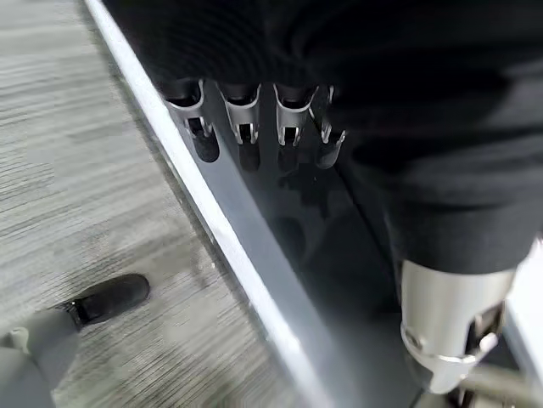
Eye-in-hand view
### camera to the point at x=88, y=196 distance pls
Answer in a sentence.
The distance between the lens and the point at x=88, y=196 is 18.4 in.

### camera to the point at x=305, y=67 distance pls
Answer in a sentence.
The distance between the lens and the point at x=305, y=67 is 2.4 in.

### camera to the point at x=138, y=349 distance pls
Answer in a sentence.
The distance between the lens and the point at x=138, y=349 is 18.2 in.

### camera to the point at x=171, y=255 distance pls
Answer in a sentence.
The distance between the lens and the point at x=171, y=255 is 19.8 in.

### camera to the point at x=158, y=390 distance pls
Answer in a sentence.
The distance between the lens and the point at x=158, y=390 is 18.2 in.

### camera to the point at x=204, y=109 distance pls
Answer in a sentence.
The distance between the lens and the point at x=204, y=109 is 5.3 in.

